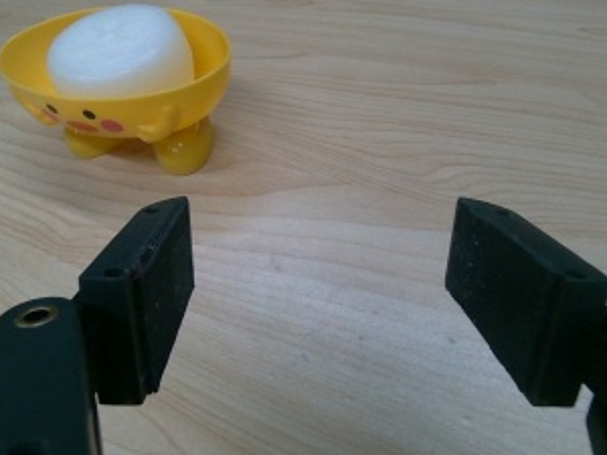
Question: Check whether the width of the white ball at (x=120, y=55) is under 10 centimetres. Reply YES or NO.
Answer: YES

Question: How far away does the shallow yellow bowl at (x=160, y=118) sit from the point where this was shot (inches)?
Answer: About 7.6 inches.

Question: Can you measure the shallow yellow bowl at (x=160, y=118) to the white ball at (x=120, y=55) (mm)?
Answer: Just about 33 millimetres.

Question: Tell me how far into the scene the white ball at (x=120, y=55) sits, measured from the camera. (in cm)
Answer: It's about 19.2 centimetres away.

